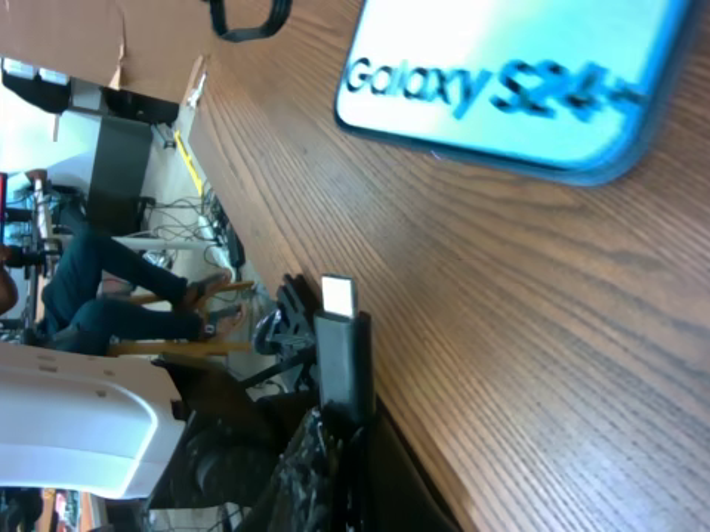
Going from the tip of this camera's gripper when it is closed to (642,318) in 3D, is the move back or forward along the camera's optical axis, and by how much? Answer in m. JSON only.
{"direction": "forward", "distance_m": 0.137}

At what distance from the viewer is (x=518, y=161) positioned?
0.08 m

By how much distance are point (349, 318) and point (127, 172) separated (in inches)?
160.75

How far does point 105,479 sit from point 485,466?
0.22 meters

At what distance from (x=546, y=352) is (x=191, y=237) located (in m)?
3.31

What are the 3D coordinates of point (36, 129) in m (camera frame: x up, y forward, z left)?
(0.971, 3.394, 2.261)

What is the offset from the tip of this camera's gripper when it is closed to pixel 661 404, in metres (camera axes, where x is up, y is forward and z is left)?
(-0.031, 0.128, -0.143)

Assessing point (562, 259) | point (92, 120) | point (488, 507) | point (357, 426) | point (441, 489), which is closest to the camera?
point (357, 426)

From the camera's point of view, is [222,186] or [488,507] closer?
[488,507]

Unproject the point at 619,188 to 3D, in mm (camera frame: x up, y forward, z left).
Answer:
(40, 244, -136)

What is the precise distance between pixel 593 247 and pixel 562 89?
0.20 m

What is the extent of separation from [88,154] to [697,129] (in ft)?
13.39

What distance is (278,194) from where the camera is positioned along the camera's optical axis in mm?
542

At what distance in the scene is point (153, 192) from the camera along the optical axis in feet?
12.19

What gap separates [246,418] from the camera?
0.907ft

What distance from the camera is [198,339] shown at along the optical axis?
7.023 feet

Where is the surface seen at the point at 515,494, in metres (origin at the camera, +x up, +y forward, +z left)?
(-0.135, 0.282, -0.095)

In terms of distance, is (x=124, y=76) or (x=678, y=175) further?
(x=124, y=76)

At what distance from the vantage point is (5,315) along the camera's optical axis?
2.24 m

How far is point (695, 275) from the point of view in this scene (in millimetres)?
215

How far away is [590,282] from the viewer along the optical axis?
25.3cm

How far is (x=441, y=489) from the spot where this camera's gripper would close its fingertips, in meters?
0.27

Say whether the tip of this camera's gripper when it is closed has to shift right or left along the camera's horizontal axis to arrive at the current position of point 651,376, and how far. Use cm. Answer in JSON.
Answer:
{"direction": "right", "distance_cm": 14.1}

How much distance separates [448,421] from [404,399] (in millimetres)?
45

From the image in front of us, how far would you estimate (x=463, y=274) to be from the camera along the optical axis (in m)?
0.32

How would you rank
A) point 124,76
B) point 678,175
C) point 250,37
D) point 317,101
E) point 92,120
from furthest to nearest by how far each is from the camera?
point 92,120
point 124,76
point 250,37
point 317,101
point 678,175

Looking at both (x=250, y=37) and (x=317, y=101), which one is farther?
(x=250, y=37)
